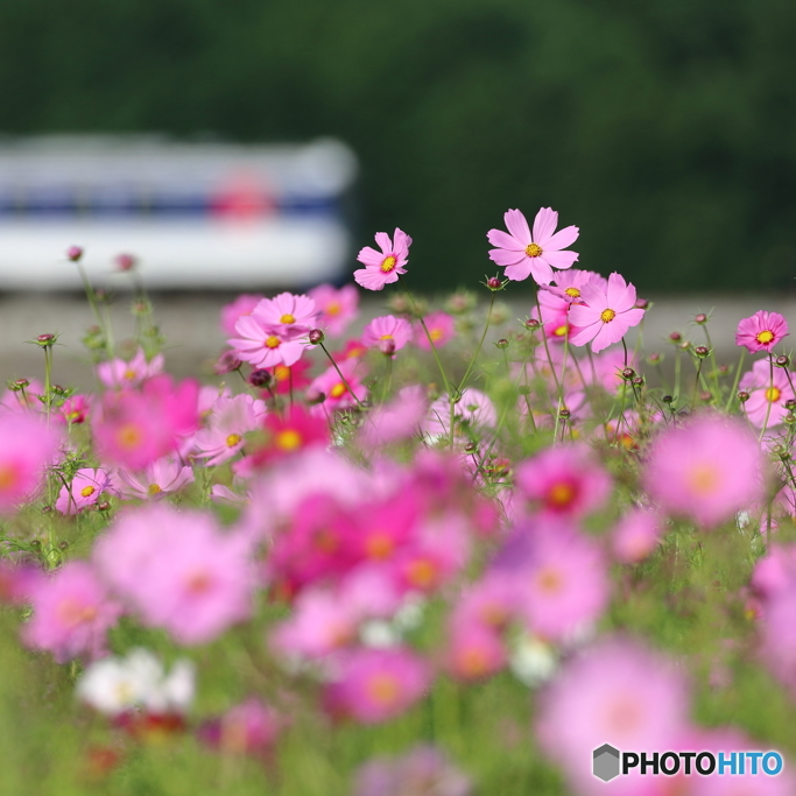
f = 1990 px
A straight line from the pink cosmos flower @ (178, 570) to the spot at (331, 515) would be 7.7 cm long.
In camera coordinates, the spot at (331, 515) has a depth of 93.8 cm.
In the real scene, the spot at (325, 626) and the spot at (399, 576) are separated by 4.4 cm, point to point.
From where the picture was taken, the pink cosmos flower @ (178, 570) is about 93.2 cm away.
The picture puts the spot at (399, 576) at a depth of 91.7 cm.
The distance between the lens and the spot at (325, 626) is 93.3 cm.
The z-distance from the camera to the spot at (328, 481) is 97.1 cm.
